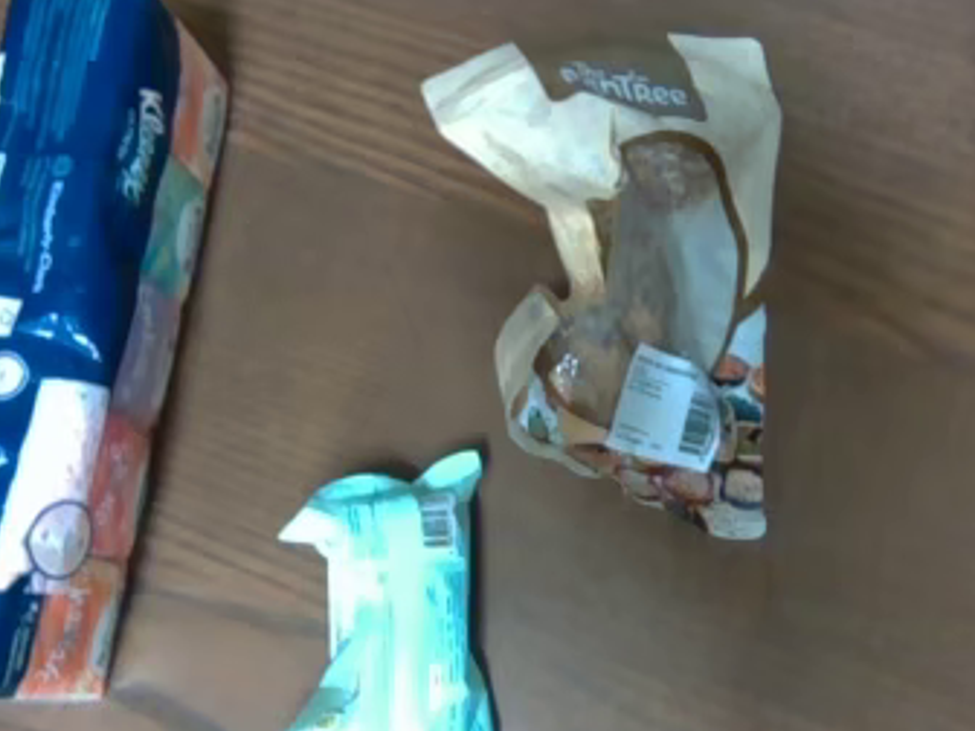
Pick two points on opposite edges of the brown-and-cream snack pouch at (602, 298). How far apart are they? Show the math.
Physical size ~ 17.3 cm
Edges: (602, 47), (602, 471)
Apparent size = 471 - 47 = 424 px
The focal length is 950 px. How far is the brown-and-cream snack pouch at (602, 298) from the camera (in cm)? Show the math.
Depth = focal length * physical size / apparent size = 950 * 17.3 / 424 = 38.8 cm
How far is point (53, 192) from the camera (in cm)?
32.5
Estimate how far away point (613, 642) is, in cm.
37.1
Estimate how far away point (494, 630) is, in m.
0.372
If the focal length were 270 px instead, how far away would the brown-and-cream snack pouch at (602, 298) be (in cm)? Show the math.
Depth = focal length * physical size / apparent size = 270 * 17.3 / 424 = 11.0 cm
